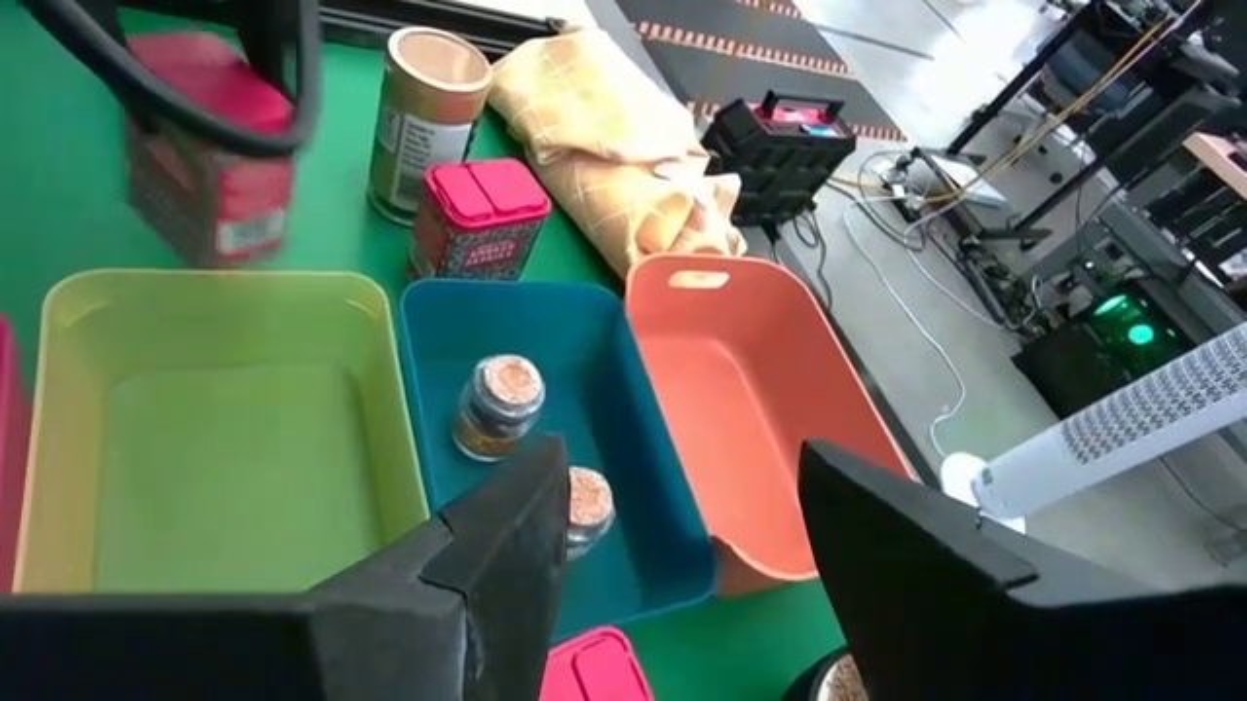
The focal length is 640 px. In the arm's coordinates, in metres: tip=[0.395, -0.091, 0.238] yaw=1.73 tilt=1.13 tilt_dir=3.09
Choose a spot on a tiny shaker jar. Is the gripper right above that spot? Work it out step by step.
Tiny shaker jar: pixel (503, 390)
Spot straight below the gripper: below the picture
Error right in the picture ≈ -0.009 m
Error up in the picture ≈ 0.135 m
Picture right, in the arm's axes = (cos(yaw), sin(yaw)) = (cos(1.73), sin(1.73)) = (-0.159, 0.987)
Picture up, in the arm's axes = (-sin(yaw), cos(yaw)) = (-0.987, -0.159)
Move = error right · picture right + error up · picture up = -0.009 · (-0.159, 0.987) + 0.135 · (-0.987, -0.159) = (-0.132, -0.030) m
Goal = tip + move = (0.395, -0.091) + (-0.132, -0.030) = (0.263, -0.121) m
Distance to move = √((-0.132)² + (-0.030)²) = 0.135 m
Lined up (within 0.02 m)? 0.135 ≥ 0.02, so no
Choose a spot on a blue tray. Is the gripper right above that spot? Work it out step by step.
Blue tray: pixel (556, 322)
Spot straight below the gripper: below the picture
Error right in the picture ≈ 0.018 m
Error up in the picture ≈ 0.209 m
Picture right, in the arm's axes = (cos(yaw), sin(yaw)) = (cos(1.73), sin(1.73)) = (-0.159, 0.987)
Picture up, in the arm's axes = (-sin(yaw), cos(yaw)) = (-0.987, -0.159)
Move = error right · picture right + error up · picture up = 0.018 · (-0.159, 0.987) + 0.209 · (-0.987, -0.159) = (-0.209, -0.015) m
Goal = tip + move = (0.395, -0.091) + (-0.209, -0.015) = (0.186, -0.106) m
Distance to move = √((-0.209)² + (-0.015)²) = 0.210 m
Lined up (within 0.02 m)? 0.210 ≥ 0.02, so no
